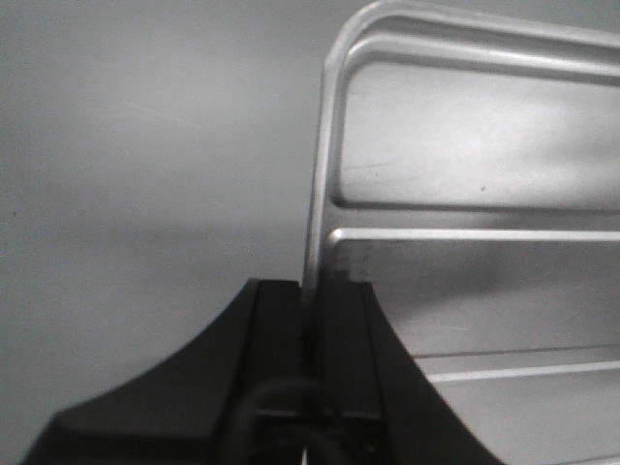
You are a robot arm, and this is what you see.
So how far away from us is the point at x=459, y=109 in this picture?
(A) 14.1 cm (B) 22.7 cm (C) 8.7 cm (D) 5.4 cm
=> (A) 14.1 cm
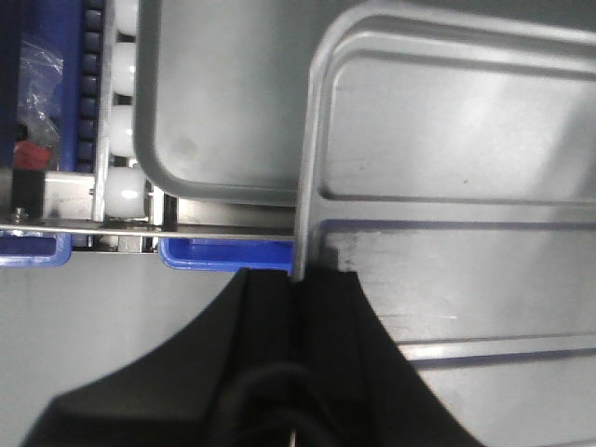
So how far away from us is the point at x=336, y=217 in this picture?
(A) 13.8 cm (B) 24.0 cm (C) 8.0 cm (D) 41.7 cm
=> (A) 13.8 cm
